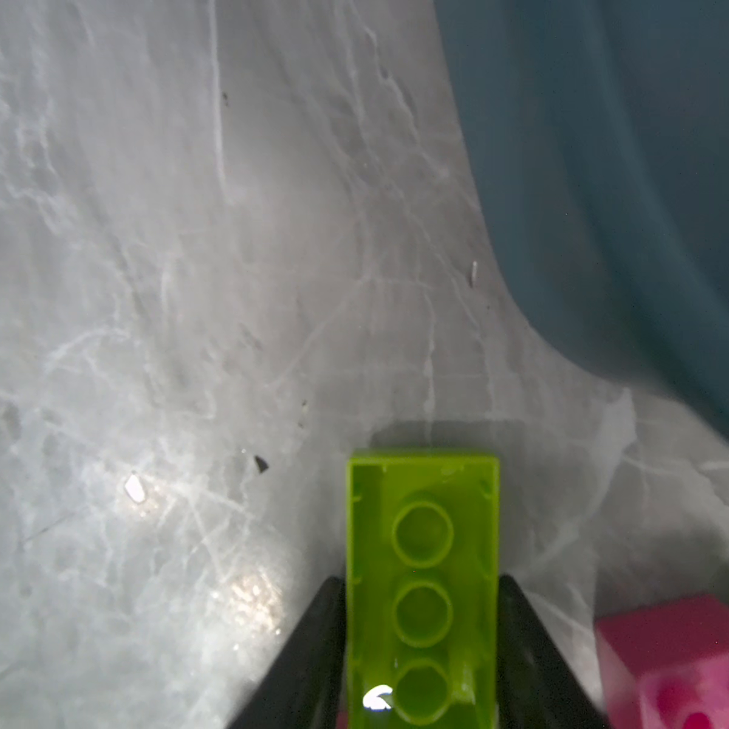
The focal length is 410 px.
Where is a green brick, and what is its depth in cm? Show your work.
Location: (440, 651)
Opposite edges: (347, 590), (497, 590)
Span in the image = 497 - 347 = 150 px
Actual span: about 3.2 cm
Depth = focal length * actual span / span in the image = 410 * 3.2 / 150 = 8.7 cm
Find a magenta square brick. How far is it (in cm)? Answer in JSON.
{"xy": [691, 669], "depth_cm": 8.8}
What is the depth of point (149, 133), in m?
0.09
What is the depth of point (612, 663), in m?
0.10
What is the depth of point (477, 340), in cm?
9.8
